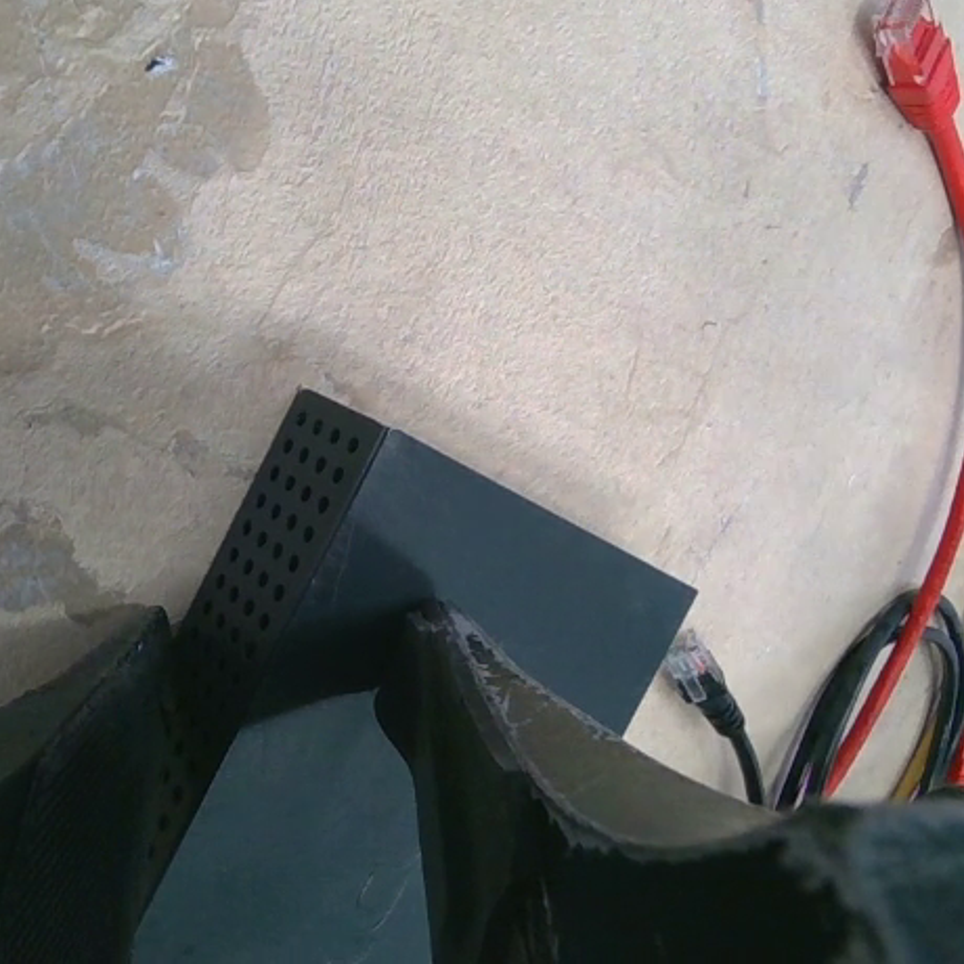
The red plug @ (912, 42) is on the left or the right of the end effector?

right

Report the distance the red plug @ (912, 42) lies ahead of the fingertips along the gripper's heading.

5.2in

